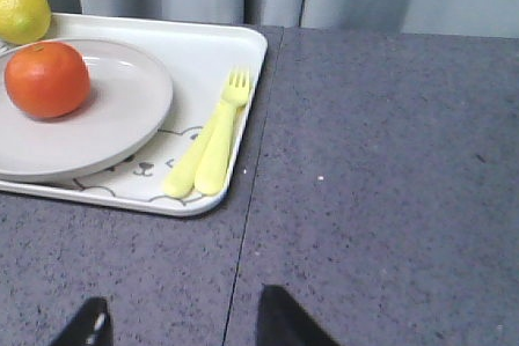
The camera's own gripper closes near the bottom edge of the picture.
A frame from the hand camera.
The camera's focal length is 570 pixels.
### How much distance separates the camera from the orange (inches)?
18.2

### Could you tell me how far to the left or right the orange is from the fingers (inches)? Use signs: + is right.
-4.4

